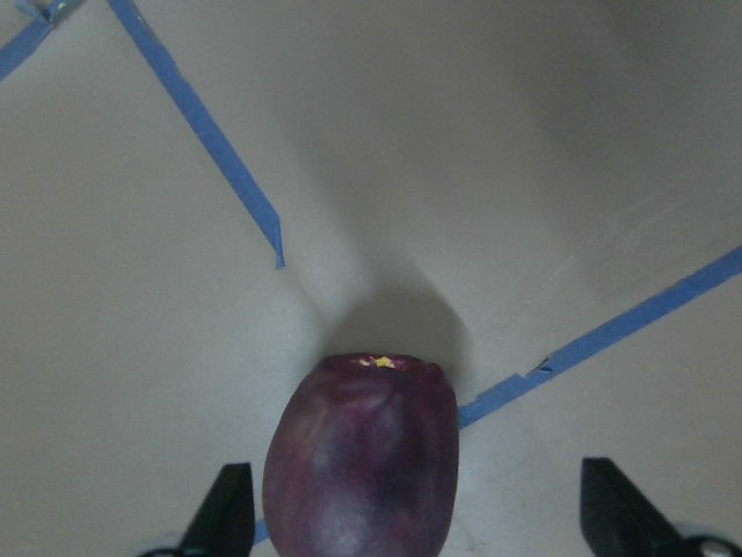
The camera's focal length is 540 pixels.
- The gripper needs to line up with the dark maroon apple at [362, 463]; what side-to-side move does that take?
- 0.6 in left
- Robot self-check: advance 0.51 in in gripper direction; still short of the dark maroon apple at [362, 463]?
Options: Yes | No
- Yes
